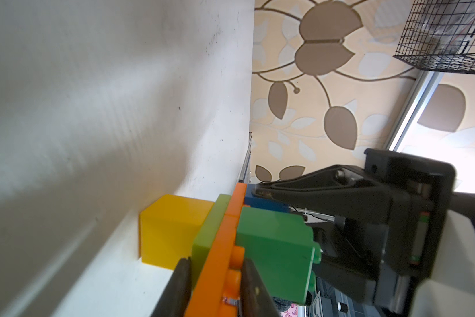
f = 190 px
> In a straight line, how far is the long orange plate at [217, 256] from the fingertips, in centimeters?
I estimate 2.0 cm.
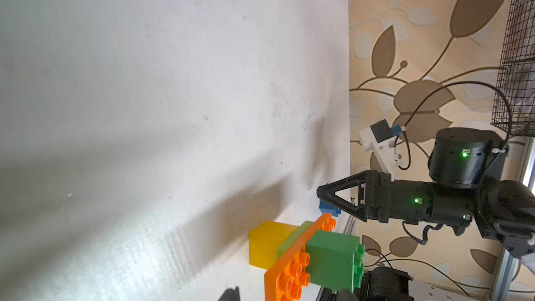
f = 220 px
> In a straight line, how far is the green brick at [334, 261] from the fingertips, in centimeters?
I estimate 7.8 cm.
